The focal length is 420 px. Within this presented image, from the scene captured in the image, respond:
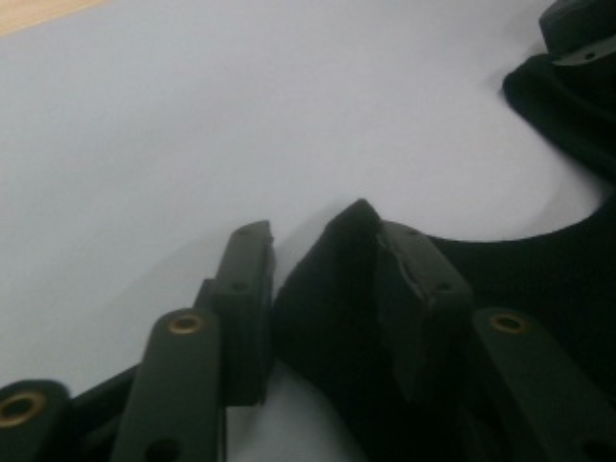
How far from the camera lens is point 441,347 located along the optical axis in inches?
2.83

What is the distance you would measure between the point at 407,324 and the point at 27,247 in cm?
9.7

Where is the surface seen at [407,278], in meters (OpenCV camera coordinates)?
(0.018, 0.009, 0.077)

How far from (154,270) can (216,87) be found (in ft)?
0.25

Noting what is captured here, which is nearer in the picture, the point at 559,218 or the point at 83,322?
the point at 83,322

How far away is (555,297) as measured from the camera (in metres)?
0.10

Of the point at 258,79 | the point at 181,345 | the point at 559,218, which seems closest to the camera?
the point at 181,345

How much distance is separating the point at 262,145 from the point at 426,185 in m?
0.05

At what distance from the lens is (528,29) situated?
19.4 centimetres

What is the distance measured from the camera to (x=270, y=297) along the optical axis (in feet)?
0.30

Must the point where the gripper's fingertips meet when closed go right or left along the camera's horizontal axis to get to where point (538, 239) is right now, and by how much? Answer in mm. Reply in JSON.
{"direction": "right", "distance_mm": 57}

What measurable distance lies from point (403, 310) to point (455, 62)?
13.5 cm

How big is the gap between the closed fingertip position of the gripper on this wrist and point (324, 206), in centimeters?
1.4

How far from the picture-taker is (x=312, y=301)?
0.09 meters

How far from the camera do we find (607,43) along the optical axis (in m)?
0.15

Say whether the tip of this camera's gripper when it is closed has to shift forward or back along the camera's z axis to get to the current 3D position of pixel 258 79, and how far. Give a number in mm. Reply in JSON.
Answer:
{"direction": "forward", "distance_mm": 36}

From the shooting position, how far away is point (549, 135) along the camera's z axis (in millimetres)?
154

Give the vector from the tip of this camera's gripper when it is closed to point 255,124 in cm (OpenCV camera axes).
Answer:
(-2.0, -4.2, 1.9)

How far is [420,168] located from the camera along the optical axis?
0.438 ft

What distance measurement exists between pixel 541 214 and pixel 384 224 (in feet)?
0.20

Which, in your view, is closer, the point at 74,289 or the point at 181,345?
the point at 181,345

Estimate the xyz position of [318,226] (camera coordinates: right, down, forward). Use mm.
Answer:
(3, -1, 110)

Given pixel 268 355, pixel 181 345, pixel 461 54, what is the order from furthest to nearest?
pixel 461 54 → pixel 268 355 → pixel 181 345

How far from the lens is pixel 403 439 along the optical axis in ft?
0.26

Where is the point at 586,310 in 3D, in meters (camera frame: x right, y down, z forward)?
(0.066, 0.019, 0.103)

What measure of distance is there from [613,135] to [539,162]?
2.8 cm

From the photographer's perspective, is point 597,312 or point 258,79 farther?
point 258,79
